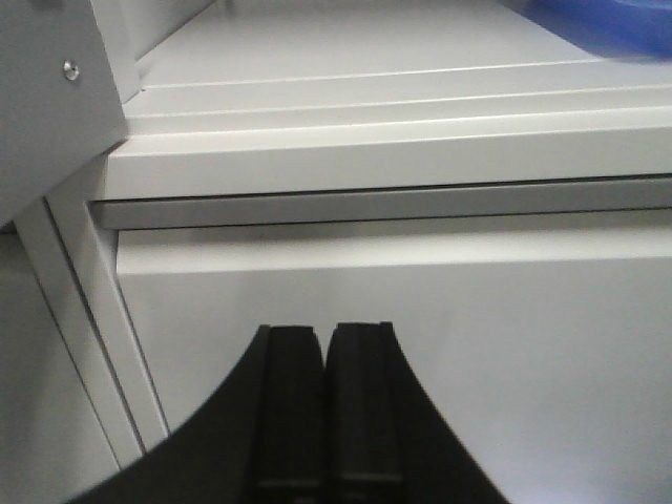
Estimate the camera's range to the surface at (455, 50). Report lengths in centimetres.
34.1 centimetres.

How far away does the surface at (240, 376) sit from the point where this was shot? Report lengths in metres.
0.092 metres.

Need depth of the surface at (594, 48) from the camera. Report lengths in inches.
12.3 inches.

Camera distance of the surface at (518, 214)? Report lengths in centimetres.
25.6 centimetres.

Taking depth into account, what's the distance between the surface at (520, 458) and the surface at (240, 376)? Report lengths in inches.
12.0 inches.

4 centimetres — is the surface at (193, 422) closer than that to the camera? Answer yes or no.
No.

